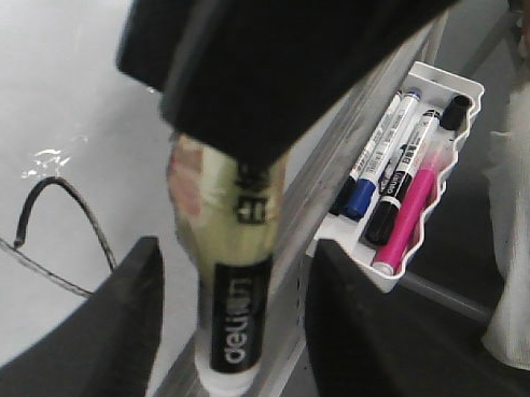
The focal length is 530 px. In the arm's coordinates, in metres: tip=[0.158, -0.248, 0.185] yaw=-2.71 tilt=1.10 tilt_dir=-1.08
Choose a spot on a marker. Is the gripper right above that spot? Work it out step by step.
Marker: pixel (236, 297)
Going straight down, the gripper lands at: (234, 275)
Gap right in the image ≈ 0.001 m
Gap up in the image ≈ -0.012 m
Image right, in the arm's axes = (cos(yaw), sin(yaw)) = (cos(-2.71), sin(-2.71)) = (-0.908, -0.418)
Image up, in the arm's axes = (-sin(yaw), cos(yaw)) = (0.418, -0.908)
Move = gap right × image right + gap up × image up = 0.001 × (-0.908, -0.418) + (-0.012) × (0.418, -0.908) = (-0.006, 0.010) m
Target = tip + move = (0.158, -0.248) + (-0.006, 0.010) = (0.152, -0.238) m
Distance to move = √((-0.006)² + 0.010²) = 0.012 m
Lined up (within 0.02 m)? 0.012 < 0.02, so yes
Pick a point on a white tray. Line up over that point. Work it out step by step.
White tray: pixel (388, 280)
Going straight down, the gripper lands at: (234, 275)
Gap right in the image ≈ 0.083 m
Gap up in the image ≈ 0.109 m
Image right, in the arm's axes = (cos(yaw), sin(yaw)) = (cos(-2.71), sin(-2.71)) = (-0.908, -0.418)
Image up, in the arm's axes = (-sin(yaw), cos(yaw)) = (0.418, -0.908)
Move = gap right × image right + gap up × image up = 0.083 × (-0.908, -0.418) + 0.109 × (0.418, -0.908) = (-0.030, -0.134) m
Target = tip + move = (0.158, -0.248) + (-0.030, -0.134) = (0.128, -0.382) m
Distance to move = √((-0.030)² + (-0.134)²) = 0.137 m
Already lined up (within 0.02 m)? 0.137 ≥ 0.02, so no
